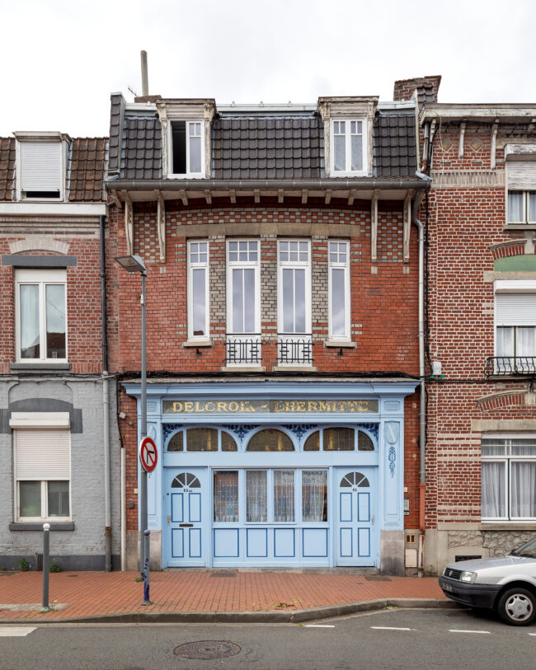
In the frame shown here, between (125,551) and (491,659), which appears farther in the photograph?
(125,551)

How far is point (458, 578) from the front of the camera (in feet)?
31.7

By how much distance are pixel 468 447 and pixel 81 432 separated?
7891 millimetres

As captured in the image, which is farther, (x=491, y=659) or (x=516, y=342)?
(x=516, y=342)

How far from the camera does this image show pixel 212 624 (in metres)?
9.34

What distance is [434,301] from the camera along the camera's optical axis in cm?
1276

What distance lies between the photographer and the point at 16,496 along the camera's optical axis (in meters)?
13.0

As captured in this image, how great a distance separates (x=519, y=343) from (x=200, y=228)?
6971 mm

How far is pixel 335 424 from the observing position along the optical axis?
12773 millimetres

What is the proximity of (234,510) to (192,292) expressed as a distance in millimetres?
4584

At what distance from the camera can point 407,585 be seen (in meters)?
11.5

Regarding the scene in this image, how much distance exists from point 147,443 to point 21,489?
450 cm

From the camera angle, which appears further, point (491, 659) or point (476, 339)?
point (476, 339)

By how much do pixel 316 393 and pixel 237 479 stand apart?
2441mm

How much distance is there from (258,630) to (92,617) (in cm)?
249

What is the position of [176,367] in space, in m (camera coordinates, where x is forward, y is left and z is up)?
(12.66, 1.86, -0.67)

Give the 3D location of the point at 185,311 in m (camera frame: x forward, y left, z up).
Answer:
(12.78, 1.69, 0.47)

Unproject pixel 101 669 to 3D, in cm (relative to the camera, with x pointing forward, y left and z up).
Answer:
(739, 196, -395)

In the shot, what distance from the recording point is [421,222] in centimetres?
1288

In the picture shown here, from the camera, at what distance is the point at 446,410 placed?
41.3 feet

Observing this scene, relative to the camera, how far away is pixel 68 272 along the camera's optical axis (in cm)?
1311
